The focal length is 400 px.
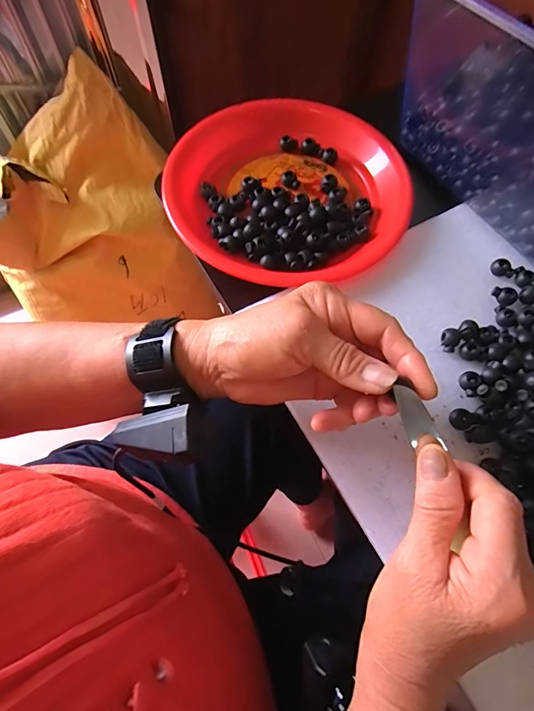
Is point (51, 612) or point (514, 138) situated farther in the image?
point (514, 138)

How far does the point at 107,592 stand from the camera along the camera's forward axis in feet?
0.680

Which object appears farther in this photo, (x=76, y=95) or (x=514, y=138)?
(x=76, y=95)

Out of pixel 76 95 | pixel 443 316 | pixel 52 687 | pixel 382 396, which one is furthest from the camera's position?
pixel 76 95

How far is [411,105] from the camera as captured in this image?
39.9 centimetres

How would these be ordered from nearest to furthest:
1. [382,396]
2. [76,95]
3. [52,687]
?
[52,687], [382,396], [76,95]

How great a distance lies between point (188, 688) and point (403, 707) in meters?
0.111

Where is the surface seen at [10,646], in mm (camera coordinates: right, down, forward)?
(-104, 119, 164)

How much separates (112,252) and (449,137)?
640 millimetres

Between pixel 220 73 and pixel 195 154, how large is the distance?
0.517 metres

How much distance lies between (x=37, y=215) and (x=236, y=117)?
21.22 inches

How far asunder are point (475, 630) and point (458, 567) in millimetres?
25

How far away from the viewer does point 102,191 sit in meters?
0.762

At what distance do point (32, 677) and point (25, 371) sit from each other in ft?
0.600

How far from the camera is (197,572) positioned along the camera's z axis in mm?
309

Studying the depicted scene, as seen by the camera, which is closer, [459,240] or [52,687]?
[52,687]

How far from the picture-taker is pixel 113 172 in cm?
76.2

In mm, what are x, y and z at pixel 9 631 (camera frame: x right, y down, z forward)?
(-106, 114, 166)

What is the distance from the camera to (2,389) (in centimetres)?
28.3

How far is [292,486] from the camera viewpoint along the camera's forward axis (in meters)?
0.805

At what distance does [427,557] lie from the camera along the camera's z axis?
0.200 metres

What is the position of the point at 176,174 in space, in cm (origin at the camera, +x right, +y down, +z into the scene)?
(-8.8, -17.4, 38.8)

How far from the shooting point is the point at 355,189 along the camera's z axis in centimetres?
40.7
